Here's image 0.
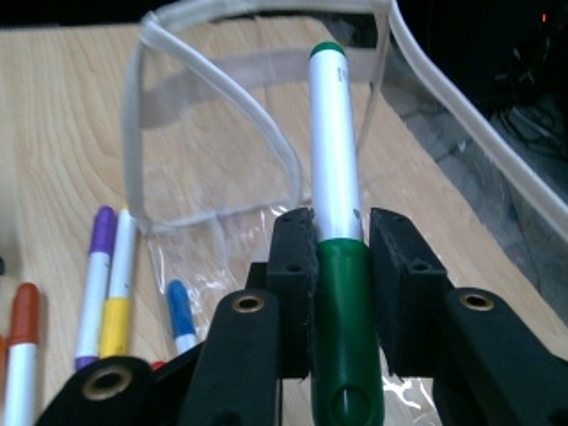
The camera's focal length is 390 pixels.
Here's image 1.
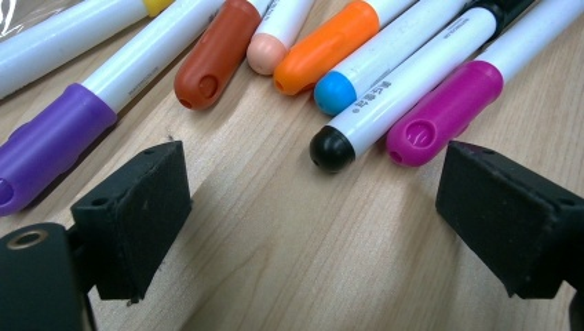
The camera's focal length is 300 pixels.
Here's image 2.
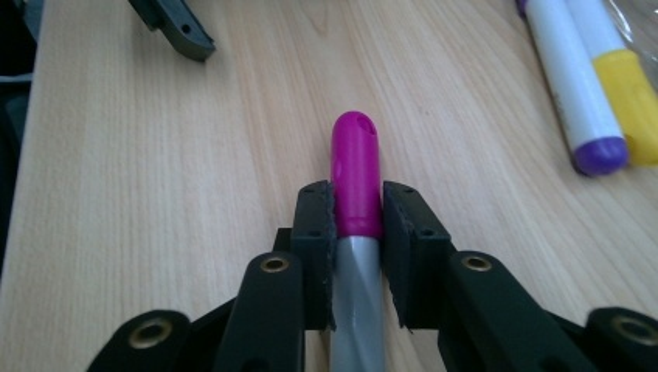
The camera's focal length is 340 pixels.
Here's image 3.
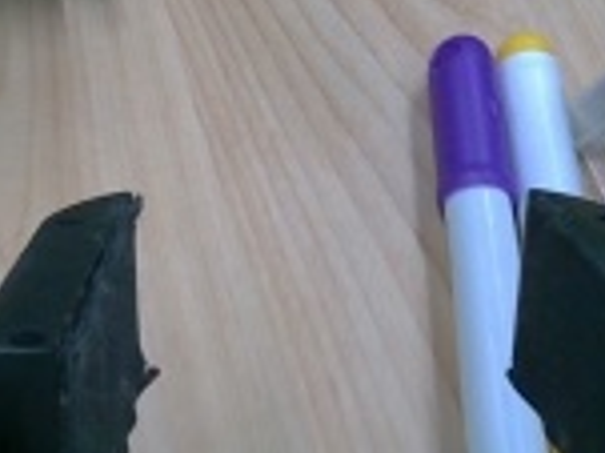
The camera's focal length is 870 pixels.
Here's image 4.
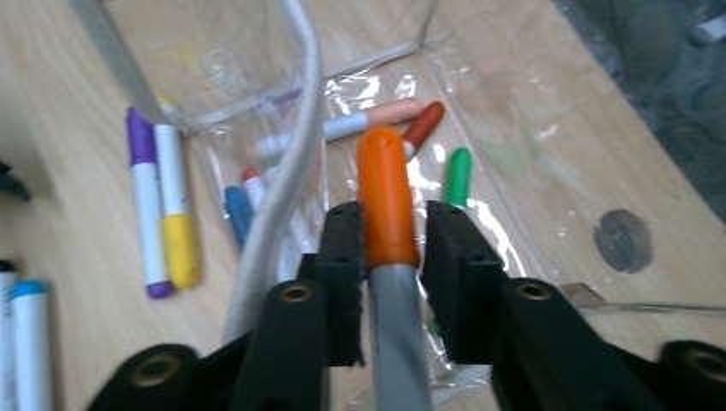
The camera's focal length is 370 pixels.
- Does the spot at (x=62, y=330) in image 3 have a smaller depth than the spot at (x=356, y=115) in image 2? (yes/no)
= Yes
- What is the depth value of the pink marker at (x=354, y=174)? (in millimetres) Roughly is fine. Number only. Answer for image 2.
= 96
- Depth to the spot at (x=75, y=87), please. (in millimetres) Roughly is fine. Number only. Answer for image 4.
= 268
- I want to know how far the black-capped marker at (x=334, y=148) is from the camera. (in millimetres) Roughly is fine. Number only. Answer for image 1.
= 93
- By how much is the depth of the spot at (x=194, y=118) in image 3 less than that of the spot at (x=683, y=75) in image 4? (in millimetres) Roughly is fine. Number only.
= 967
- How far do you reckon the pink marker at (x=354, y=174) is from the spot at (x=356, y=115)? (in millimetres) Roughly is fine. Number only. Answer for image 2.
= 22
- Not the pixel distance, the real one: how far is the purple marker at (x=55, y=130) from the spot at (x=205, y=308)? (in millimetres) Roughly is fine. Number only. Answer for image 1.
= 73
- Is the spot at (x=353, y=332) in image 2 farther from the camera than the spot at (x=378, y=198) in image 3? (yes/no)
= No
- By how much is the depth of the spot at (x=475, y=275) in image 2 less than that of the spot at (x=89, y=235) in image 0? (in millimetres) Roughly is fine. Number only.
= 268
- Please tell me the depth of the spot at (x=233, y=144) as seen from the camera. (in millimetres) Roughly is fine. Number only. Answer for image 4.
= 270
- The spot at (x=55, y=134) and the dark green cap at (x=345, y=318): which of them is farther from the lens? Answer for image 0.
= spot at (x=55, y=134)
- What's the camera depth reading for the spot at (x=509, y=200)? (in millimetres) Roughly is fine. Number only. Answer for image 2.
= 119
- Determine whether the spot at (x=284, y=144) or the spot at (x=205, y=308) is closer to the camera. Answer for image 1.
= spot at (x=205, y=308)
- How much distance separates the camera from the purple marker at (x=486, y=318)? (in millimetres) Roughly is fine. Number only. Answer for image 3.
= 174
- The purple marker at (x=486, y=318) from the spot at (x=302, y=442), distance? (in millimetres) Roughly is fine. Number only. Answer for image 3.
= 44
